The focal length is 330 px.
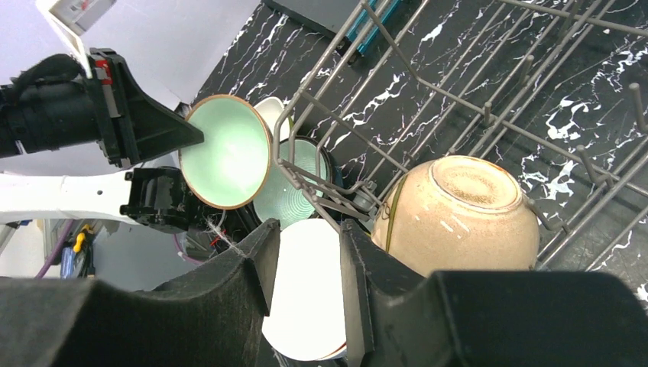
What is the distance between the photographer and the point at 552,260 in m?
0.283

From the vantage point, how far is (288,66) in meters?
0.548

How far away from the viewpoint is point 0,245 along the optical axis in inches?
42.95

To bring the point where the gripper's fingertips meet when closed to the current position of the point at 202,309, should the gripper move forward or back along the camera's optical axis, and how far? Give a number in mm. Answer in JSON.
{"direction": "back", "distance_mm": 91}

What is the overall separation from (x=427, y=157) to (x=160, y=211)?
33.7 centimetres

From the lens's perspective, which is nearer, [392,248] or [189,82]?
[392,248]

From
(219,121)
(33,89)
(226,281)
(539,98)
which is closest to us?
(226,281)

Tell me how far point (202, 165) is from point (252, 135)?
2.88 inches

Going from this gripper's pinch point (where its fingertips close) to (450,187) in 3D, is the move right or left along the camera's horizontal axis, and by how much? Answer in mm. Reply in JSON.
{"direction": "right", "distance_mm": 89}

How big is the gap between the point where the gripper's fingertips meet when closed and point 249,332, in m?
0.060

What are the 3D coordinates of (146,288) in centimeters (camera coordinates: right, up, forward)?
(-33.9, -19.3, 62.4)

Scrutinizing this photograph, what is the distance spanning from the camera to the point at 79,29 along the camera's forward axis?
256 millimetres

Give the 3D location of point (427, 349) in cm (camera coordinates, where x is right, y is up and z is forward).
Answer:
(1.4, -2.2, 4.5)

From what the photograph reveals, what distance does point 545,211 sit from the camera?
0.296 m

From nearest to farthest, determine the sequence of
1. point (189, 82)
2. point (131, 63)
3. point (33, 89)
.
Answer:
point (33, 89) < point (131, 63) < point (189, 82)

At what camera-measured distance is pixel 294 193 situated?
1.311 feet

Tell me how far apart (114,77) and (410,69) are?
1.038 feet

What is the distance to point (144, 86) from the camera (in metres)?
0.643

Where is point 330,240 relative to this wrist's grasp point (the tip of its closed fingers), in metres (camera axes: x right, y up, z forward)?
(0.013, -0.029, 0.140)

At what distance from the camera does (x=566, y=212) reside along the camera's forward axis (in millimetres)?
287

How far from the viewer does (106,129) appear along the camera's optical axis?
0.944 ft

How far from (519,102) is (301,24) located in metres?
0.375

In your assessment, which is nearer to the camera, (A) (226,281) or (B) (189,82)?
(A) (226,281)

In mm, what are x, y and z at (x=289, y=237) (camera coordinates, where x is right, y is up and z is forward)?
(-33, -48, 315)

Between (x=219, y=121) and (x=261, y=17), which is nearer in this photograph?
(x=219, y=121)

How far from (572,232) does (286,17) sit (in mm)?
539

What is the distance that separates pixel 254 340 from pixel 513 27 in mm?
395
